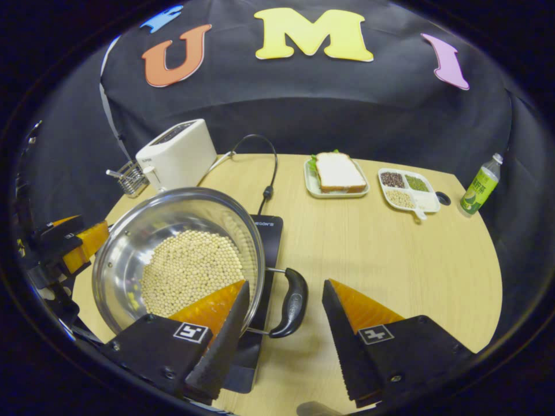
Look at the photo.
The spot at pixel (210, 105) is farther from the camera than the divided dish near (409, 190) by 14.6 centimetres.
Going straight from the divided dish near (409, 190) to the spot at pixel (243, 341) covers 48.6 centimetres.
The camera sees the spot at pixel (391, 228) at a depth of 33.0 centimetres.
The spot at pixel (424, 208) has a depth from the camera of 33.7 centimetres.
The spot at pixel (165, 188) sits 39.2 centimetres from the camera.
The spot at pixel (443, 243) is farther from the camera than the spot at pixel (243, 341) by 10.7 centimetres.
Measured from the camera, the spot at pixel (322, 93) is 46.4 centimetres away.
